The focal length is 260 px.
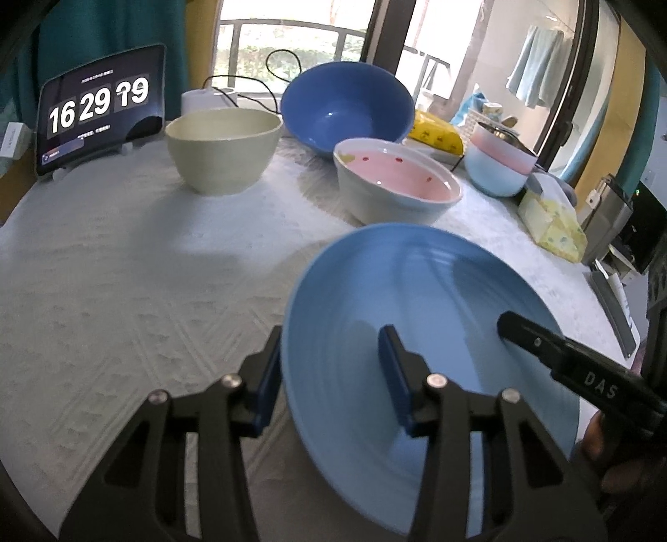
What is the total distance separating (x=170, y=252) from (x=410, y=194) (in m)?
0.235

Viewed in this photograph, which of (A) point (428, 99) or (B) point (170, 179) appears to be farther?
(A) point (428, 99)

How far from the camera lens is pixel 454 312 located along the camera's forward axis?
6.24 inches

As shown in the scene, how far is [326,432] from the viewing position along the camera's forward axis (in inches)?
3.29

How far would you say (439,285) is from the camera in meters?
0.170

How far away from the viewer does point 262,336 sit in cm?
14.0

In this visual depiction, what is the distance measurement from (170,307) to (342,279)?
109mm

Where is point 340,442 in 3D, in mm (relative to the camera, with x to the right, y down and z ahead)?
(3, 67, 83)

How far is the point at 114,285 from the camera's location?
13.3 cm

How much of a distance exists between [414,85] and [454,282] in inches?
91.63

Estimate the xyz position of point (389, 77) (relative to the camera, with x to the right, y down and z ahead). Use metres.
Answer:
(0.077, -0.257, 0.265)

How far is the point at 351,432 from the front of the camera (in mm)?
91

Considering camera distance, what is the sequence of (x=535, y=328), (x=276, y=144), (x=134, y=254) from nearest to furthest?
(x=535, y=328)
(x=134, y=254)
(x=276, y=144)

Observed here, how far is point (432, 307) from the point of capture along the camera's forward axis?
158 millimetres

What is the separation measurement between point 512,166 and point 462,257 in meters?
0.243

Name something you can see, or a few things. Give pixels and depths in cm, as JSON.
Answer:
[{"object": "pink bowl", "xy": [396, 184], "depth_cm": 25.8}, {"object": "cream bowl", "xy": [223, 148], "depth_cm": 17.2}]

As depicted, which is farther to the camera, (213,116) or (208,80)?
(208,80)

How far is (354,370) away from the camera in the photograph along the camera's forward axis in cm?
11.6
